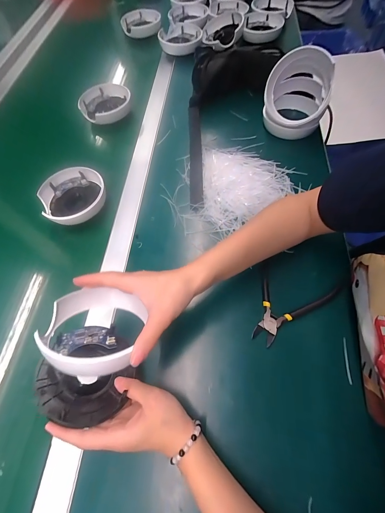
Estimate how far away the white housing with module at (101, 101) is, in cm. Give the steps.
Endpoints: (77, 103), (130, 103)
Real size ≈ 12.2 cm
Apparent size = 130 - 77 = 53 px
Focal length ≈ 250 px
Distance from the camera = focal length * real size / apparent size = 250 * 12.2 / 53 = 57.5 cm
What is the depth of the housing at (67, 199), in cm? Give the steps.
Endpoints: (36, 195), (106, 195)
Real size ≈ 12.9 cm
Apparent size = 106 - 36 = 70 px
Distance from the camera = focal length * real size / apparent size = 250 * 12.9 / 70 = 46.1 cm
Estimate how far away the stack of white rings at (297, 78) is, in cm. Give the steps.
Endpoints: (298, 47), (298, 139)
Real size ≈ 18.3 cm
Apparent size = 139 - 47 = 92 px
Distance from the camera = focal length * real size / apparent size = 250 * 18.3 / 92 = 49.7 cm
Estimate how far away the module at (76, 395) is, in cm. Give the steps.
Endpoints: (85, 326), (85, 428)
Real size ≈ 11.7 cm
Apparent size = 428 - 326 = 102 px
Distance from the camera = focal length * real size / apparent size = 250 * 11.7 / 102 = 28.7 cm
